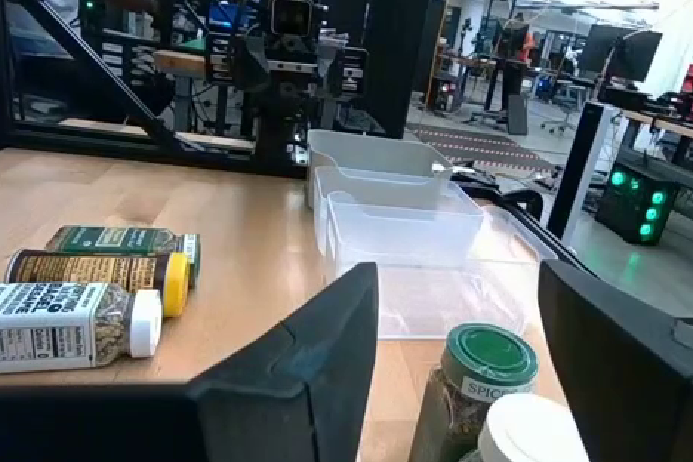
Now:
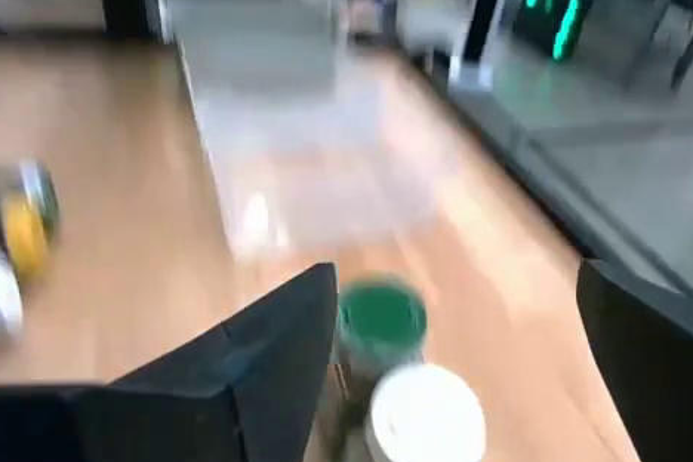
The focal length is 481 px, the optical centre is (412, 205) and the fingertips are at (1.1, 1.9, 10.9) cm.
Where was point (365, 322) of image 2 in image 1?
[478, 351]
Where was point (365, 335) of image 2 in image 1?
[478, 362]
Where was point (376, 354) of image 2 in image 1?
[490, 381]
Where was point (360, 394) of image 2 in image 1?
[471, 425]
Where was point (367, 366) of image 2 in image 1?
[480, 393]
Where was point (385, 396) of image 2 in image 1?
[500, 410]
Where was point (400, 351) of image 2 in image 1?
[513, 383]
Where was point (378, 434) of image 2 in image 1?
[495, 438]
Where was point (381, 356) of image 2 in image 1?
[495, 383]
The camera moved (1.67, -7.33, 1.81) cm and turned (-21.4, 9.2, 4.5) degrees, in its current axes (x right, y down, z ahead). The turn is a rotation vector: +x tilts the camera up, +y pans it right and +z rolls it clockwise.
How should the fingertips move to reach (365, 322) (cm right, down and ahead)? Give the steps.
Same point in image 1: (478, 351)
Lens distortion: small
Without the rotation = (478, 351) rotated by (21.4, -9.2, -4.5) degrees = (402, 164)
Disparity in y = 164 - 322 = -158 px
Pixels from centre = 164 - 205 = -41 px
Depth = (focal length * move down - pixels from centre * move ahead) / disparity = (481 * (-7.33) - (-41) * 1.81) / (-158) = (-3525.73 - (-74.21)) / (-158) = -3451.52 / (-158) = 21.8 cm
Right of the camera = (x - centre x) * depth / focal length = (365 - 412) * 21.8 / 481 = -2.1 cm
Down from the camera = (y - centre y) * depth / focal length = (322 - 205) * 21.8 / 481 = 5.3 cm
Offset = (right, down, depth) - fingertips = (-2.1, 5.3, 21.8) - (1.1, 1.9, 10.9) = (-3.2, 3.4, 10.9) cm
Between the fingers? no
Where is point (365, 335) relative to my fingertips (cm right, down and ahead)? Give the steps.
Same point in image 1: (478, 362)
Lens distortion: small
Without the rotation = (478, 362) rotated by (21.4, -9.2, -4.5) degrees = (403, 174)
Disparity in y = 174 - 335 = -161 px
Pixels from centre = 174 - 205 = -31 px
Depth = (focal length * move down - pixels from centre * move ahead) / disparity = (481 * (-7.33) - (-31) * 1.81) / (-161) = (-3525.73 - (-56.11)) / (-161) = -3469.62 / (-161) = 21.6 cm
Right of the camera = (x - centre x) * depth / focal length = (365 - 412) * 21.6 / 481 = -2.1 cm
Down from the camera = (y - centre y) * depth / focal length = (335 - 205) * 21.6 / 481 = 5.8 cm
Offset = (right, down, depth) - fingertips = (-2.1, 5.8, 21.6) - (1.1, 1.9, 10.9) = (-3.2, 3.9, 10.7) cm
Between the fingers? no
